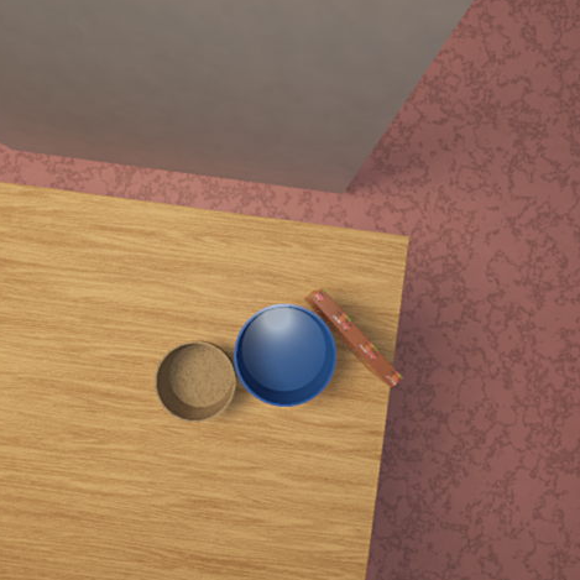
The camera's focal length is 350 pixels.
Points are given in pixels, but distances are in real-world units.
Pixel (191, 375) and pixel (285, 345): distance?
15 cm
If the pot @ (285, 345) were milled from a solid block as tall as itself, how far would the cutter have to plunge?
6 cm
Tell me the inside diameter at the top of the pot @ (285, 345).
14 cm
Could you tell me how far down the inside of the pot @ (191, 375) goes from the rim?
4 cm
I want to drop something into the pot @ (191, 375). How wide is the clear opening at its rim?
11 cm
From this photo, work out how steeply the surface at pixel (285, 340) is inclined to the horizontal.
0°
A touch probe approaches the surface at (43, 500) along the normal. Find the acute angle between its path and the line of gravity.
0°
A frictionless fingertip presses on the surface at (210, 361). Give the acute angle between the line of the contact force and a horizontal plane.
90°
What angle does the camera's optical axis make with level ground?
87°
